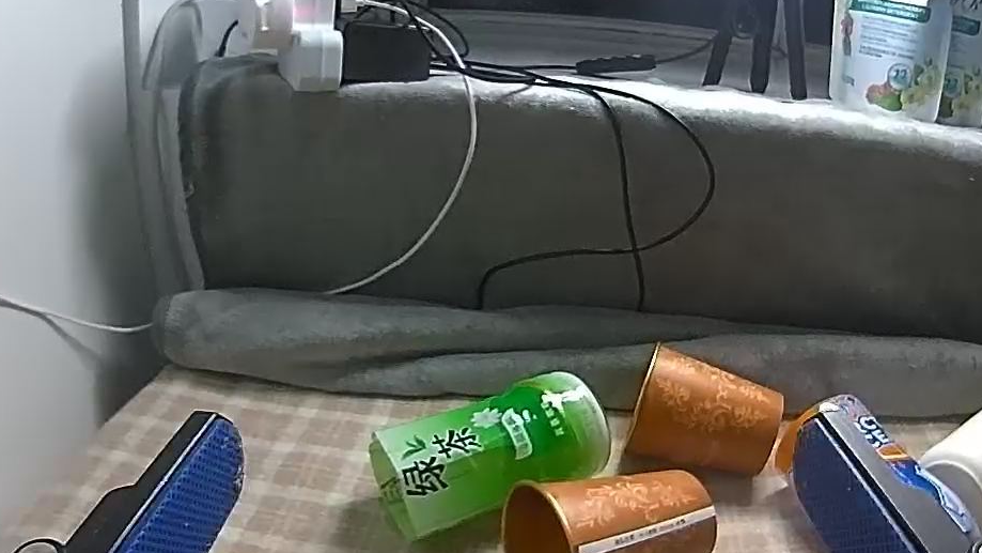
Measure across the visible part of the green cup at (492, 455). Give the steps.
Actual span ≈ 5.0 cm
Edge pixels: (475, 403), (507, 498)
Span in pixels = √((507 - 475)² + (498 - 403)²) = 100 px
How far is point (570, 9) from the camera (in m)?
1.146
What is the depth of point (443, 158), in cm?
42.3
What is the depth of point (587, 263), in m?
0.436
